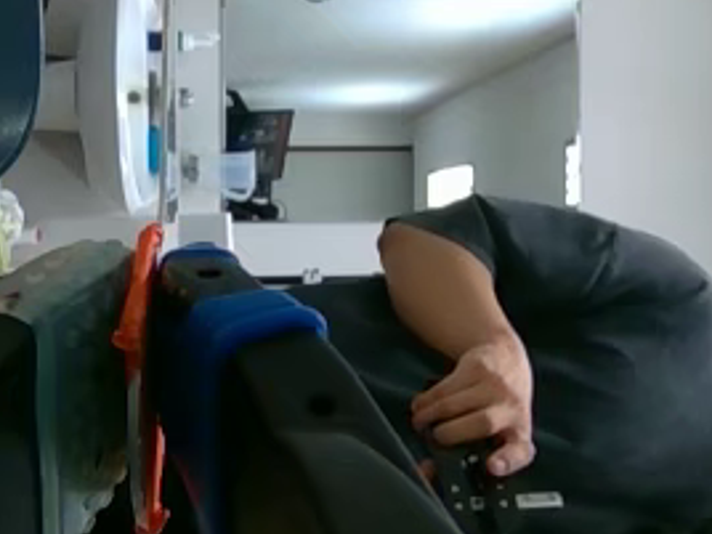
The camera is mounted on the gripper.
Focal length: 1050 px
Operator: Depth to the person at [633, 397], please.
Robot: About 1.06 m.
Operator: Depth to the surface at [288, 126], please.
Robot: About 3.47 m.
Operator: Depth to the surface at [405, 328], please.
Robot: About 1.03 m.
